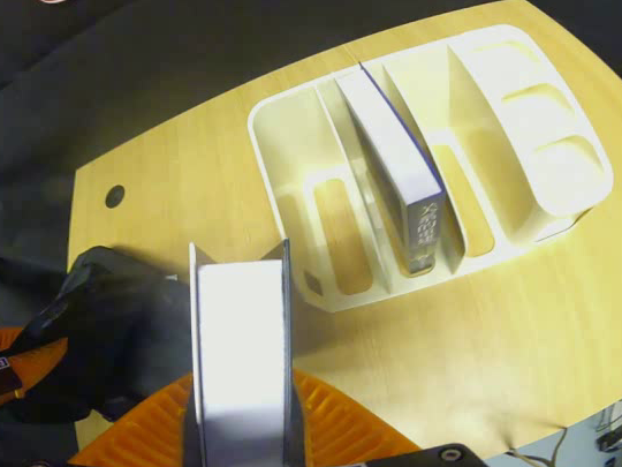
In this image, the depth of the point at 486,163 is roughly seventeen inches.
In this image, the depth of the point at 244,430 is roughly four inches.
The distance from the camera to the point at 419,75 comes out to fifteen inches.
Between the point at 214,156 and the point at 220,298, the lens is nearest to the point at 220,298.
